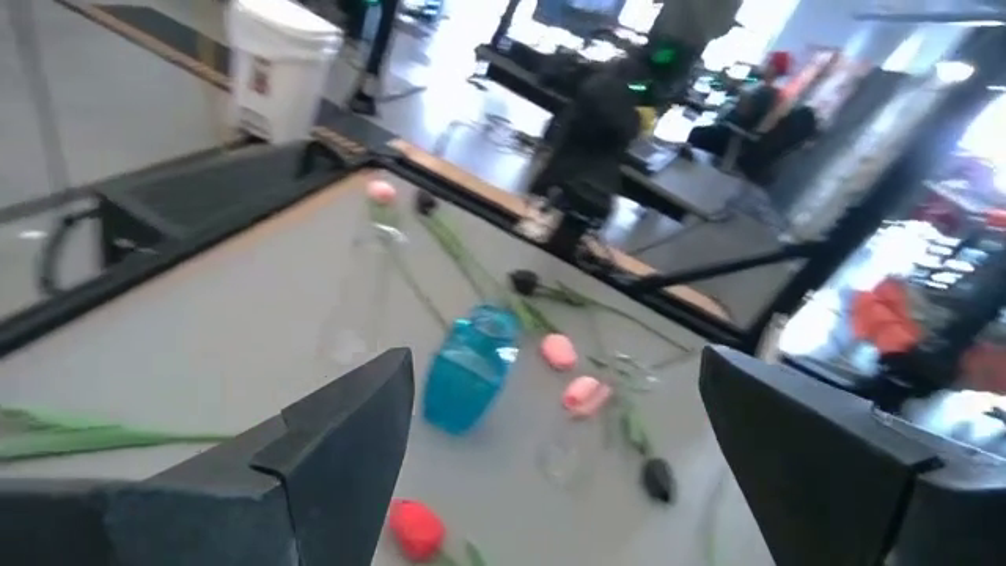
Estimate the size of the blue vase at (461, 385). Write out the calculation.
Physical span ~ 13.3 cm
Edge pixels: (440, 428), (500, 308)
Apparent span = sqrt((500 - 440)**2 + (428 - 308)**2) = 134 px
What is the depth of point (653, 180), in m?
1.27
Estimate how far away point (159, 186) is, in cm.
103.7
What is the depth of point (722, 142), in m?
3.64
